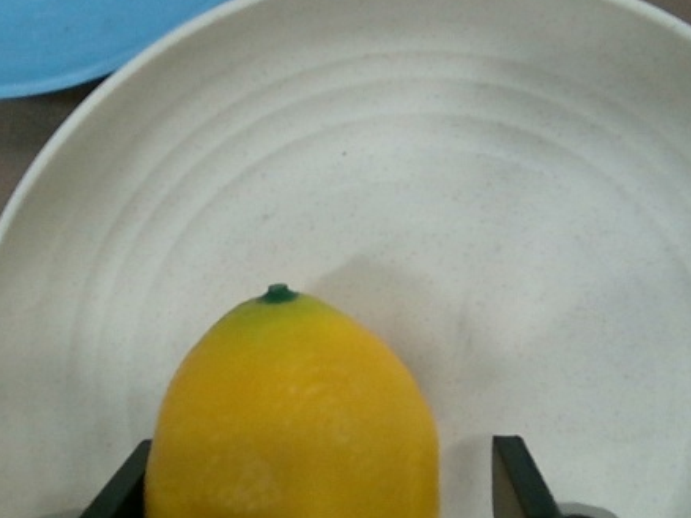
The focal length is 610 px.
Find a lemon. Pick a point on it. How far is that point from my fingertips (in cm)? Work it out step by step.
Where the fingertips would meet: pixel (332, 454), depth ≈ 16.4 cm
Lemon: pixel (294, 472), depth ≈ 11.0 cm
Ahead = object depth - fingertip depth = 11.0 - 16.4 = -5.4 cm
Right of the fingertips ≈ -0.3 cm
Down from the fingertips ≈ -1.6 cm
Total distance = sqrt(ahead^2 + right^2 + down^2) = sqrt((-5.4)^2 + (-0.3)^2 + (-1.6)^2) = 5.6 cm
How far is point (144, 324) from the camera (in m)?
0.16
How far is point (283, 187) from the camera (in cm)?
16.0
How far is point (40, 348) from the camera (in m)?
0.14
